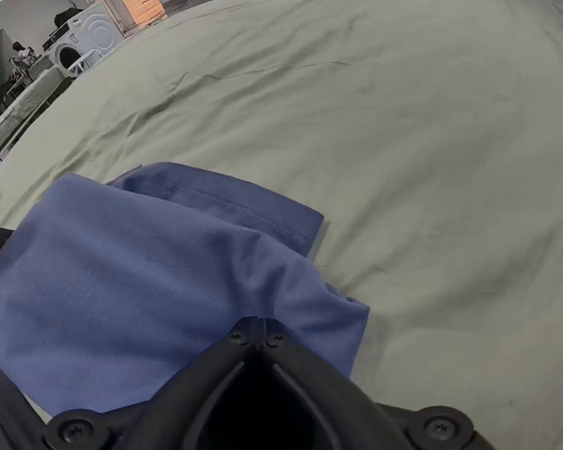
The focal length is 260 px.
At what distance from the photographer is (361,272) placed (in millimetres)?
117

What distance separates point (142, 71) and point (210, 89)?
26.5cm

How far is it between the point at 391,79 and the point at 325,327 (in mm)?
199

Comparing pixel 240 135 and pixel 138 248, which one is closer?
pixel 138 248

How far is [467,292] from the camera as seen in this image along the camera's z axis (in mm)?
99

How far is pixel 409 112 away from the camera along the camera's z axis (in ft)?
0.533

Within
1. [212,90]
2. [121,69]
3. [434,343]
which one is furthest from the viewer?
[121,69]

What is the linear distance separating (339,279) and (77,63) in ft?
8.365

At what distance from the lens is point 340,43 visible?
0.242m

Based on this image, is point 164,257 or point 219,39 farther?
point 219,39

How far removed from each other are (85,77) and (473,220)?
42.14 inches

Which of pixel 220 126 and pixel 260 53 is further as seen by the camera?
pixel 260 53

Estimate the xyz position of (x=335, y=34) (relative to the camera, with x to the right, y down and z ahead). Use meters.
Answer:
(0.071, -0.229, 0.262)

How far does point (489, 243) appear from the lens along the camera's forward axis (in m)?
0.106

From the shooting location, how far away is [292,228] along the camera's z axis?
127 mm

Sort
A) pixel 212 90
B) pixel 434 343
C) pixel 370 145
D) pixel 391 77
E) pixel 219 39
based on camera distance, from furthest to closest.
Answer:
pixel 219 39 → pixel 212 90 → pixel 391 77 → pixel 370 145 → pixel 434 343

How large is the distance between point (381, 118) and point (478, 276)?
0.118m

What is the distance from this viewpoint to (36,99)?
3.513ft

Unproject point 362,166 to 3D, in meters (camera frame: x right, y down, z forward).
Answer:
(0.048, -0.034, 0.148)

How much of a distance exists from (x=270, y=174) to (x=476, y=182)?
0.124 m

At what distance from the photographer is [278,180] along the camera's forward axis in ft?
0.512

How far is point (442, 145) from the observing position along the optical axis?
142 mm

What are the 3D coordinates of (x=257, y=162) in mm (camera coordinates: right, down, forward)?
(-16, -41, 169)
